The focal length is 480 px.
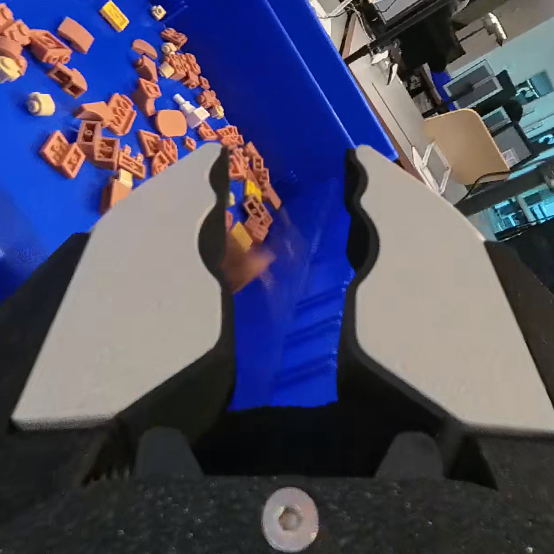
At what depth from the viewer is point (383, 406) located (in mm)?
75

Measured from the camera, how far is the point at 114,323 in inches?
3.10

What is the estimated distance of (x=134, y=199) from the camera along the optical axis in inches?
4.01

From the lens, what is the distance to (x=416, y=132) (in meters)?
1.976

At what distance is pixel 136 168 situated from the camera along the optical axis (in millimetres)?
233

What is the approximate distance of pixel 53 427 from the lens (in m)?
0.067

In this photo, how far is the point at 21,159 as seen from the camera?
18.7 centimetres

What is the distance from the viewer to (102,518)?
56 millimetres

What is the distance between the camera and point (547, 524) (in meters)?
0.056
